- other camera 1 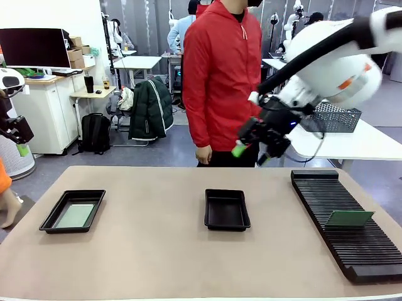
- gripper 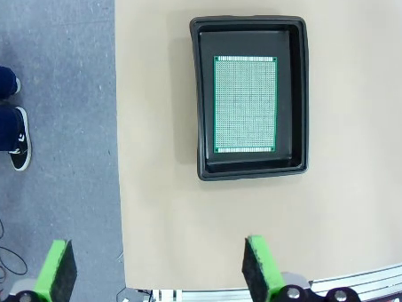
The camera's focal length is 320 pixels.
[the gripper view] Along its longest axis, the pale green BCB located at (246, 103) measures 12.0 centimeters.
